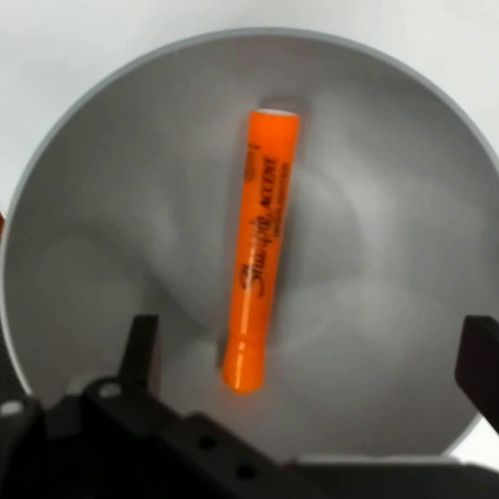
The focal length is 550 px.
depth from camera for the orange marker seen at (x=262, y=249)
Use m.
Approximately 0.215 m.
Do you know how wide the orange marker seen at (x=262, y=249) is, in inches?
Close to 0.7 in.
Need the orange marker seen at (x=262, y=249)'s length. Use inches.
It's 4.6 in long.
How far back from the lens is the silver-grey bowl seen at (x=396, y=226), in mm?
222 mm or so.
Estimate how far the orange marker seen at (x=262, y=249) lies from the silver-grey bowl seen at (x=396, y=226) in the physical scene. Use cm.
About 5.6 cm, straight-line.
